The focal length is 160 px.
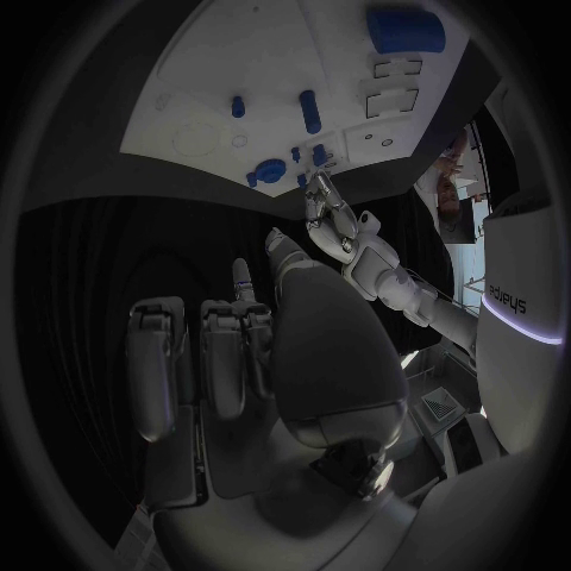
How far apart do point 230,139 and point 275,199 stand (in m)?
0.31

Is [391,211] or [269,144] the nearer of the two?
[269,144]

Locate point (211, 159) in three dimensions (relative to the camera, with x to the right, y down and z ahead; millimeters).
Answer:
(-113, -161, 211)

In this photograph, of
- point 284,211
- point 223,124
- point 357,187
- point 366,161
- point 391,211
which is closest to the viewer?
point 223,124

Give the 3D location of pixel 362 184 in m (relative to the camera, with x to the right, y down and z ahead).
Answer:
(0.268, -0.268, 0.452)

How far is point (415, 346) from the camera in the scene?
3.562ft

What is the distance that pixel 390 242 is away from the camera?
109.5 cm

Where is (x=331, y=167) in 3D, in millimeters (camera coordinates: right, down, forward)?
(109, -209, 306)

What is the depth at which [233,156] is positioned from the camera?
221 millimetres

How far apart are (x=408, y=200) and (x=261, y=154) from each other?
57.45 inches

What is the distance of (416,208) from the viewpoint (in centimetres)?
104.3

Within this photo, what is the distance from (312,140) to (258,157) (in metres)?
0.09

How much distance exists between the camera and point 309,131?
13.1 cm

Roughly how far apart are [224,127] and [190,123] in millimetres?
43

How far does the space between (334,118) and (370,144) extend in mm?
103

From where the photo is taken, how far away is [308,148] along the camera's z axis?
0.23 metres

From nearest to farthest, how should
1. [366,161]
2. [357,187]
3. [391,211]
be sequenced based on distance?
1. [366,161]
2. [357,187]
3. [391,211]

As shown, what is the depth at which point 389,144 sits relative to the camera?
215 mm

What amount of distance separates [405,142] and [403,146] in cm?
2.0

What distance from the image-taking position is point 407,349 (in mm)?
1116

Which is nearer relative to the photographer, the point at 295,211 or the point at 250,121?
the point at 250,121

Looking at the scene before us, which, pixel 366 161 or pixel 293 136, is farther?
pixel 366 161

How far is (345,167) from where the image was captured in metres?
0.32
